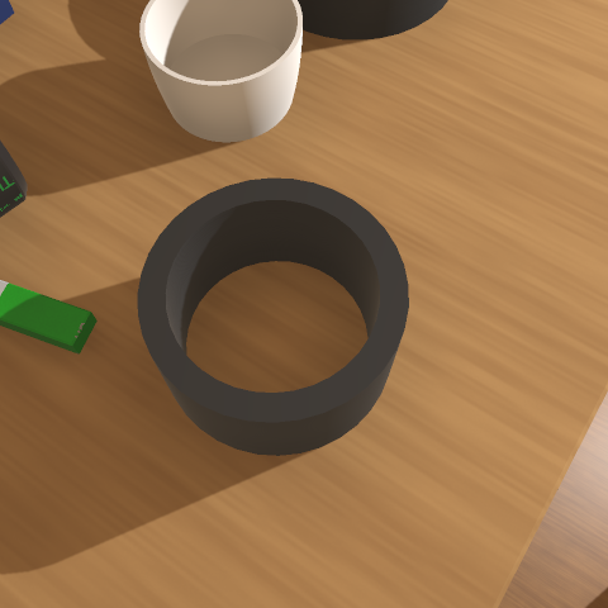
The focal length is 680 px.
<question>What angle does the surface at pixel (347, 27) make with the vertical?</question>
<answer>about 0 deg</answer>
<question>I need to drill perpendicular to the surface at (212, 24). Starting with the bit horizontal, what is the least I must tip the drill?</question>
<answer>about 8 deg</answer>
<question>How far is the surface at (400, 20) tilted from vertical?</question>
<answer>about 0 deg</answer>
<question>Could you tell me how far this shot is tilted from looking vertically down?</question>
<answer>about 25 deg</answer>
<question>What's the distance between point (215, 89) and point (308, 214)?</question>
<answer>about 7.5 cm</answer>
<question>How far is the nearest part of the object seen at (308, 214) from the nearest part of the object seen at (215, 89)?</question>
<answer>about 5.4 cm</answer>
